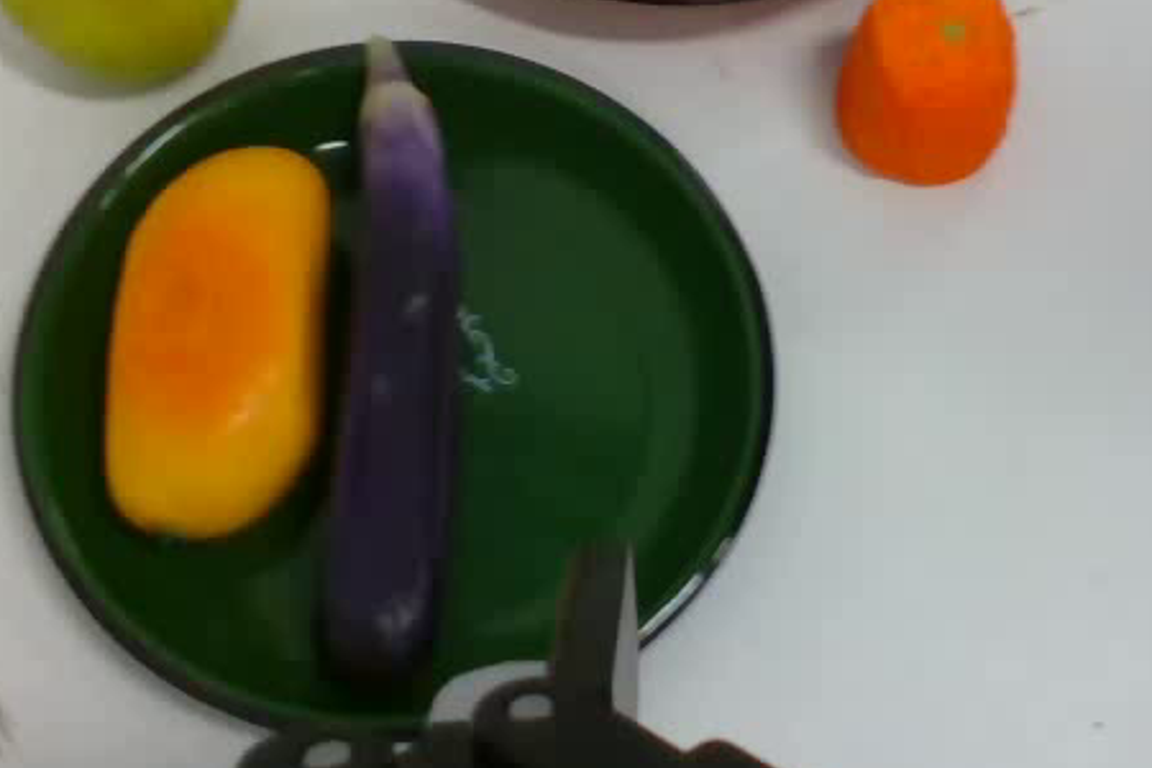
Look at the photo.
Q: Centring the eggplant horizontally in the frame: does it need to travel right or left?
A: right
Q: Is the plate at (605, 369) to the left or right of the mango in the image?
A: right
Q: Does the eggplant have a width above 8 centimetres? Answer yes or no.
A: no
